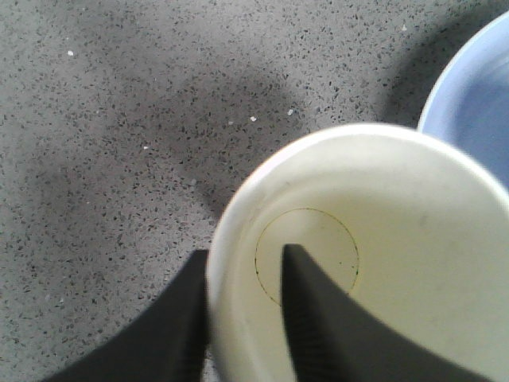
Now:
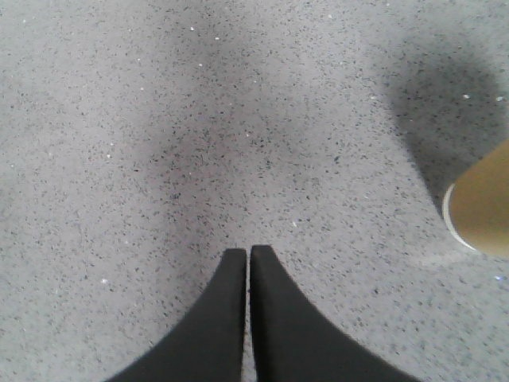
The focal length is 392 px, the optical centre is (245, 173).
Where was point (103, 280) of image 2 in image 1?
out of view
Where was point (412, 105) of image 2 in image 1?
[194, 145]
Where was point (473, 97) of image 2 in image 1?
[261, 118]
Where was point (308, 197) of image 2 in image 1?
[94, 300]
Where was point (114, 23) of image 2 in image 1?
out of view
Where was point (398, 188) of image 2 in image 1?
hidden
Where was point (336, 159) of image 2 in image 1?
[118, 238]
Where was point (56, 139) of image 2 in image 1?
out of view
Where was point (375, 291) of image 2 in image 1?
out of view
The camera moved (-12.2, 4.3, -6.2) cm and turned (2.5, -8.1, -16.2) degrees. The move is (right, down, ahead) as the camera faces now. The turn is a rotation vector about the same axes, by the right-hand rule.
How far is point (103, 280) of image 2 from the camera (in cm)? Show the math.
Match in image 1: out of view, so can't triangulate
Depth by eye ≈ 30.9 cm
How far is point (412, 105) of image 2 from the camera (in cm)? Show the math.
Match in image 1: (194, 145)
Lens distortion: small
Without the rotation = (194, 145) rotated by (-2.5, 8.1, 16.2) degrees = (256, 157)
Shift in x = 256 − 412 = -156 px
Pixels from centre = 256 − 245 = 11 px
Depth = (focal length × move right − pixels from centre × move ahead) ÷ shift = (392 × (-12.2) − 11 × (-6.2)) ÷ (-156) = (-4782.4 − (-68.2)) ÷ (-156) = -4714.2 ÷ (-156) = 30.2 cm
